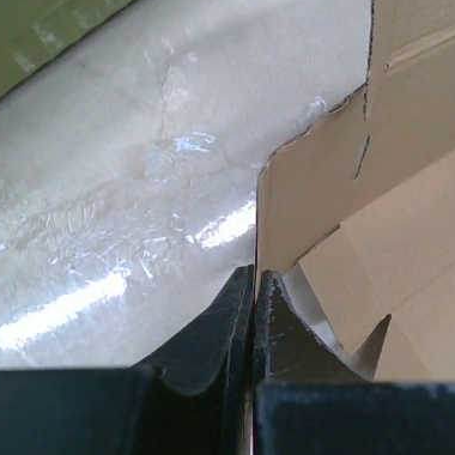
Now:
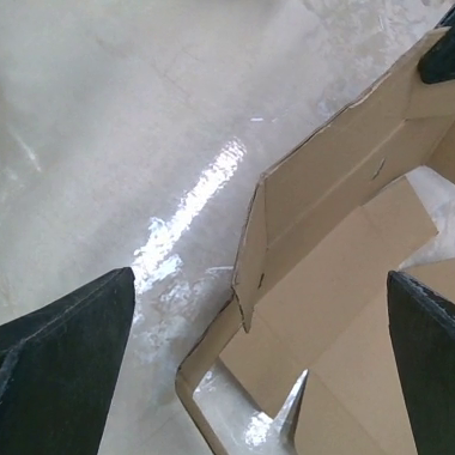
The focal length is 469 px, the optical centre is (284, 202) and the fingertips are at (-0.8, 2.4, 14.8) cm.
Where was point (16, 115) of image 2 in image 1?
out of view
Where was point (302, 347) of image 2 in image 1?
[386, 287]
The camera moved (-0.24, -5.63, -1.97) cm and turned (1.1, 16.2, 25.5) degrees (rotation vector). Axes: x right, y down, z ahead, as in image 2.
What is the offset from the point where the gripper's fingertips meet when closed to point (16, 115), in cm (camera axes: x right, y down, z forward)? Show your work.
Same point in image 1: out of view, so can't triangulate
Estimated depth ≈ 30.0 cm
Right of the camera ≈ -17.4 cm
Down from the camera ≈ -5.6 cm
From the fingertips = (right, down, depth) - fingertips = (-17.4, -5.6, 30.0) - (-0.8, 2.4, 14.8) = (-16.6, -8.0, 15.2) cm
Between the fingers? no
